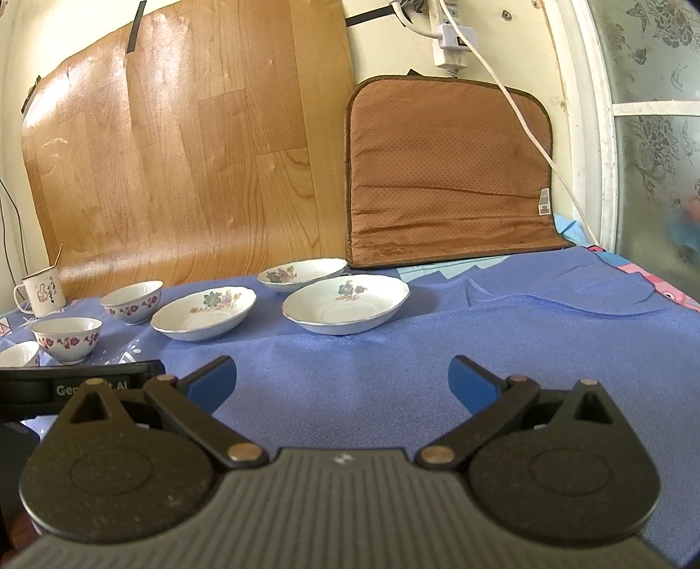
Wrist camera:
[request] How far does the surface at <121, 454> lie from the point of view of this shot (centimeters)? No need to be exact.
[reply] 5 centimeters.
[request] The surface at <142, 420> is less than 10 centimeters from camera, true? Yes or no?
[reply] Yes.
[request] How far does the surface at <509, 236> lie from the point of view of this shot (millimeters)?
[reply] 493 millimeters.
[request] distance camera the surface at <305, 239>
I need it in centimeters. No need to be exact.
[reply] 54 centimeters.
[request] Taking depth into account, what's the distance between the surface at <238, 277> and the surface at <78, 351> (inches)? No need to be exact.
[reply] 11 inches.
